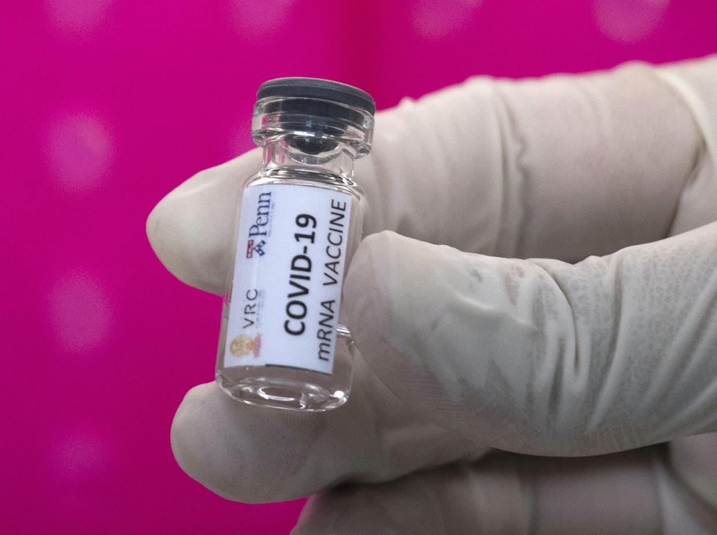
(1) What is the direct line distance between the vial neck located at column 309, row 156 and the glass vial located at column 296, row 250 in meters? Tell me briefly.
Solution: approx 0.015 m
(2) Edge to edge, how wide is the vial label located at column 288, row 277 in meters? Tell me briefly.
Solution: I'd put it at 0.011 m.
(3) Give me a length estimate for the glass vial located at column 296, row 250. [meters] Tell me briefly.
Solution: Around 0.035 m long.
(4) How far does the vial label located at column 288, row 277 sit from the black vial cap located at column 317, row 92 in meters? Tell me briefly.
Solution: The distance is about 0.020 m.
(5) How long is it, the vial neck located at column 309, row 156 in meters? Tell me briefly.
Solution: Maybe 0.010 m.
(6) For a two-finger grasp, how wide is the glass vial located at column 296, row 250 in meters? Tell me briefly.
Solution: Somewhere near 0.013 m.
